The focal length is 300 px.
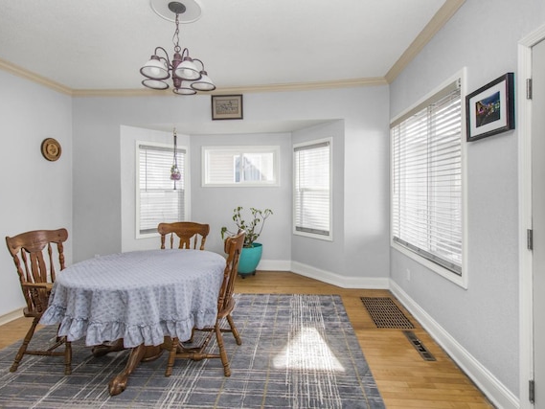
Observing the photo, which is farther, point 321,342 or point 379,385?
point 321,342

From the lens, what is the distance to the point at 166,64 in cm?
216

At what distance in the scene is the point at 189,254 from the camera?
2.51m

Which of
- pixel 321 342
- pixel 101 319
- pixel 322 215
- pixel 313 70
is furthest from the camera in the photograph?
pixel 322 215

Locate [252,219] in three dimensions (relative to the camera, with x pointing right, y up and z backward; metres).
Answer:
(-0.32, -0.24, -4.70)

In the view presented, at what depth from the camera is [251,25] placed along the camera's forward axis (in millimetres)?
2465

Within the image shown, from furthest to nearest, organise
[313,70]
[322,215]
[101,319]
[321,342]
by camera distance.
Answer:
1. [322,215]
2. [313,70]
3. [321,342]
4. [101,319]

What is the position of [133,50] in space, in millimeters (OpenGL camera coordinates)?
(-1357, 1508, -2879)

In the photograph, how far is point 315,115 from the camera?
3.83 metres

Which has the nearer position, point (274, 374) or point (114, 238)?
point (274, 374)

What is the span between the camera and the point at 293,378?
6.51 feet

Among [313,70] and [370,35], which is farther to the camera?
[313,70]

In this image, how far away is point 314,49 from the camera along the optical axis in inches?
114

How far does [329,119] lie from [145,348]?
3194 millimetres

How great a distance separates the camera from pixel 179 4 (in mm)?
2125

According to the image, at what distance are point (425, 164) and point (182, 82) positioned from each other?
2.23 meters

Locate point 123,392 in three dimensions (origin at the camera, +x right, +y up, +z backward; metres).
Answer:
(-0.94, -1.18, -1.86)

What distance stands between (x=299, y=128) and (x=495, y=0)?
109 inches

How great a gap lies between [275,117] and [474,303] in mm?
2946

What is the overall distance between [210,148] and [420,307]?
3.58 m

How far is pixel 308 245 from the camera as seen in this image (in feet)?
14.3

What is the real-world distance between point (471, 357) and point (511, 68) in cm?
180

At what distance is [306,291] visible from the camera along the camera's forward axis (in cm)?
370
